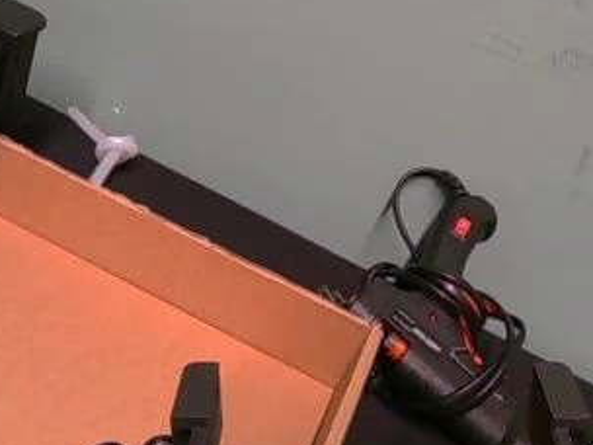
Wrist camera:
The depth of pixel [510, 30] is 36 centimeters.
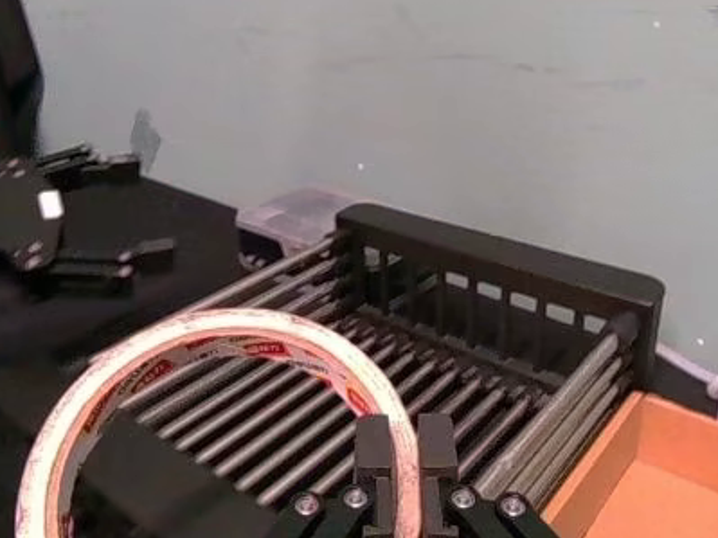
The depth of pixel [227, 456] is 38 centimeters.
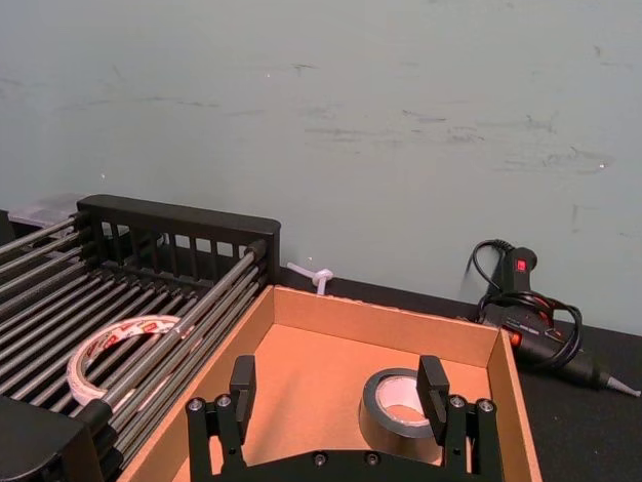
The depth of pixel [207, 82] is 43 centimeters.
